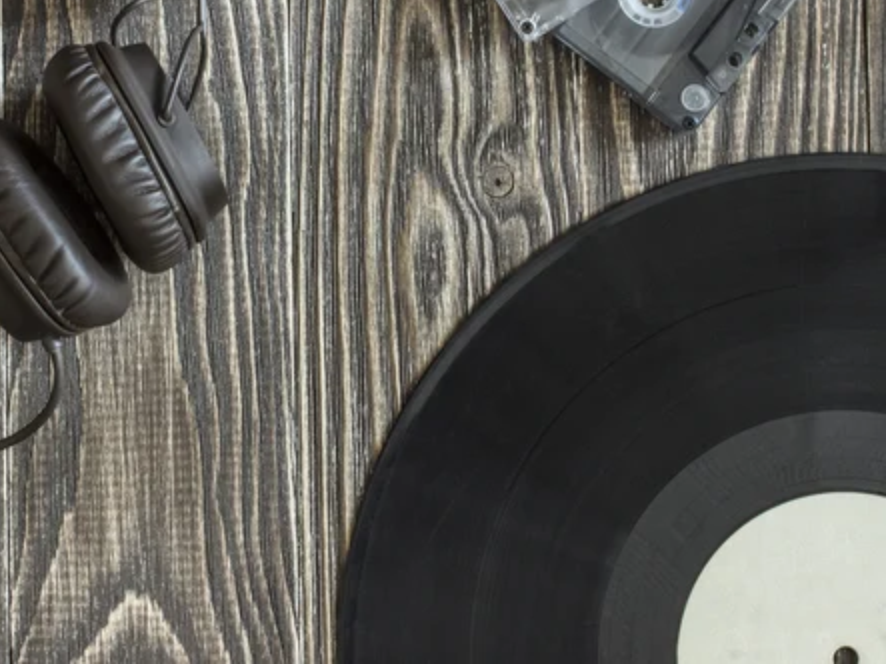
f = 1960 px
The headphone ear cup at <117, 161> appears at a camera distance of 55 cm.
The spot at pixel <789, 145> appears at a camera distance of 62 cm.
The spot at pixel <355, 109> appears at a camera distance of 62 cm.
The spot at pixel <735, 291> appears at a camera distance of 61 cm.
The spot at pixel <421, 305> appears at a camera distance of 62 cm.
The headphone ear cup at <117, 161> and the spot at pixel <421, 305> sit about 12 cm from each other.
